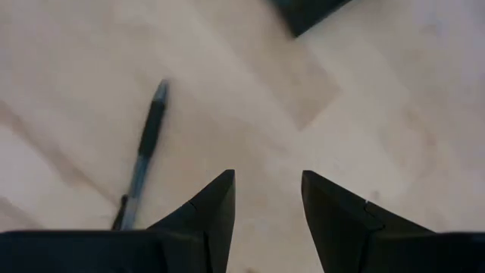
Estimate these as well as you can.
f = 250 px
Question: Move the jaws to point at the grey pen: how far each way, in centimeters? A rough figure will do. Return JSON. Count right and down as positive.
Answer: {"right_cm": -10, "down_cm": 7}

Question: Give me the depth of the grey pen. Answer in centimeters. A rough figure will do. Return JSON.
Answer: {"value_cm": 18}

